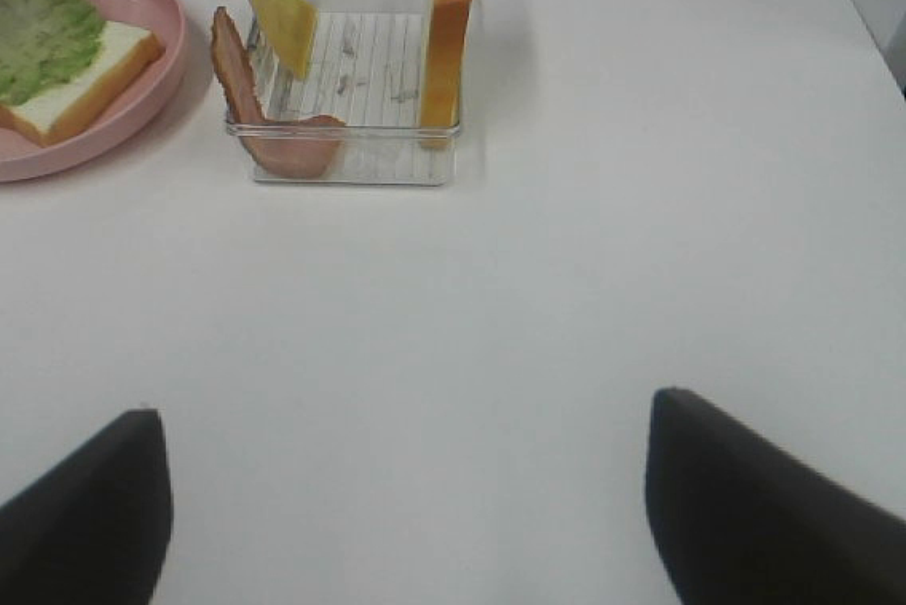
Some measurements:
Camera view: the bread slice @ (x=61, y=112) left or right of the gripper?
left

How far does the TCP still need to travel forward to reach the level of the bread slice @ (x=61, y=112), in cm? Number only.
38.0

